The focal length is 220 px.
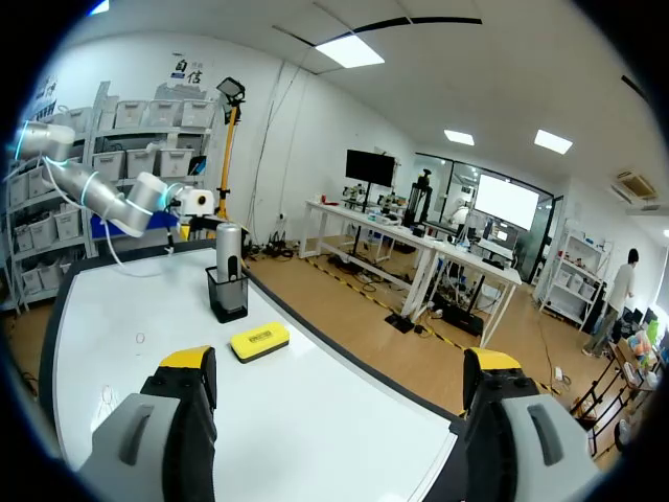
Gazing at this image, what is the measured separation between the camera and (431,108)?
2.795 meters

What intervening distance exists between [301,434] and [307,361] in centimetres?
15.0

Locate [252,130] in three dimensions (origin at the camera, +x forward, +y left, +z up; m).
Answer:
(2.150, 1.033, 1.485)

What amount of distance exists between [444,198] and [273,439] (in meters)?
5.894

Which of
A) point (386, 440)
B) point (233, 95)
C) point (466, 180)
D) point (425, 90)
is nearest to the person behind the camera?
point (386, 440)

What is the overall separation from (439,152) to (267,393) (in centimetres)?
608.7

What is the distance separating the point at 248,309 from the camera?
46.5 cm

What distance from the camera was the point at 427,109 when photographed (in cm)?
287.7

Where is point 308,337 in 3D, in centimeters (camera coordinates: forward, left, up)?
(42.6, 6.3, -16.5)

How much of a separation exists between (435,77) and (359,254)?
2.754 m

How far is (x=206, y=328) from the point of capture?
0.367 meters

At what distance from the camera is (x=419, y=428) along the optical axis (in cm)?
24.9

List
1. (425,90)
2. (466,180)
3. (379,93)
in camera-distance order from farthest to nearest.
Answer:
1. (466,180)
2. (379,93)
3. (425,90)

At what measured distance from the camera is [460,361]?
1446 millimetres

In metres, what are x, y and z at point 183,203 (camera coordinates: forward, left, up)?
(0.426, 0.379, 0.128)

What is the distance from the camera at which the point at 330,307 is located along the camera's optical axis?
1.925 metres

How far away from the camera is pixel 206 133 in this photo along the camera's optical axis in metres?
1.373

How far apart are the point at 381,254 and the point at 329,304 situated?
1.822m

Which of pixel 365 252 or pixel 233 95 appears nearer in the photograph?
pixel 233 95

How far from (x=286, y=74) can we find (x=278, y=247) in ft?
7.812

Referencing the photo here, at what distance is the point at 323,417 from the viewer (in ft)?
0.845

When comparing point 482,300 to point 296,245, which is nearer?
point 482,300

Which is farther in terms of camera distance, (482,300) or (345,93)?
(345,93)
